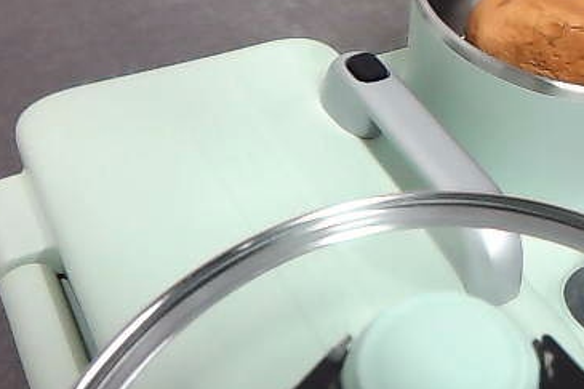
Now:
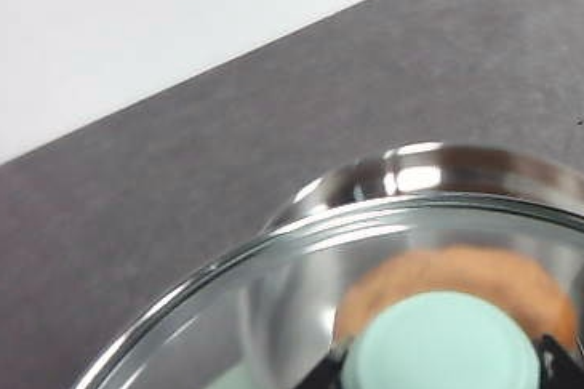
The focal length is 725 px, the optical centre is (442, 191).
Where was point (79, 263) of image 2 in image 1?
out of view
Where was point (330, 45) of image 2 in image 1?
out of view
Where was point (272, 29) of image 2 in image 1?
out of view
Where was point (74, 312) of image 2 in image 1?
[245, 20]
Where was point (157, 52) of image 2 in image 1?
out of view
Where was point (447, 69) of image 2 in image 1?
out of view
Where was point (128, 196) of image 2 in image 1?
out of view
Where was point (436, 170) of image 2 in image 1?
out of view
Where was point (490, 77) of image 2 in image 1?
out of view
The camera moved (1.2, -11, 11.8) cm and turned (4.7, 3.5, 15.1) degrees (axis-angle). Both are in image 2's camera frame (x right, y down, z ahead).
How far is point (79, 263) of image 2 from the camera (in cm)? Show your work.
Same point in image 1: out of view, so can't triangulate
Depth by eye ≈ 46.4 cm
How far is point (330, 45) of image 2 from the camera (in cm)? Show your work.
Same point in image 1: out of view, so can't triangulate
Depth by eye ≈ 66.8 cm
